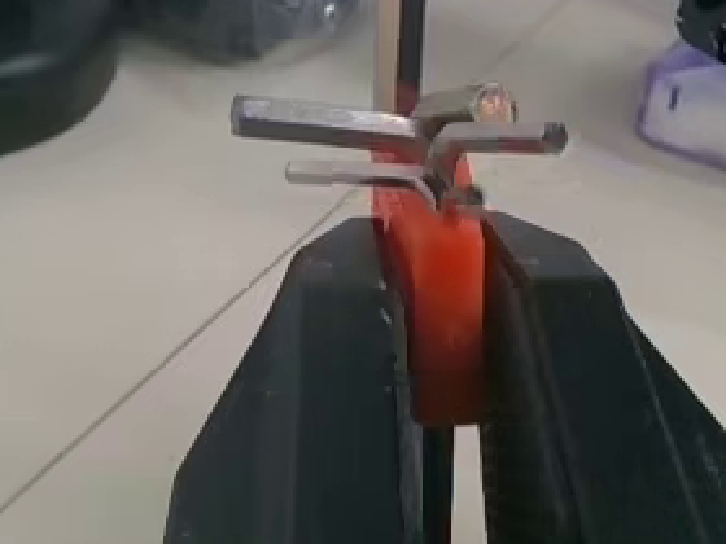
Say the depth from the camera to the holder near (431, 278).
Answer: About 8.5 cm
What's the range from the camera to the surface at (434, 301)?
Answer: About 8.5 cm
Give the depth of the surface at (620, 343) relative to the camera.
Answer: About 7.5 cm
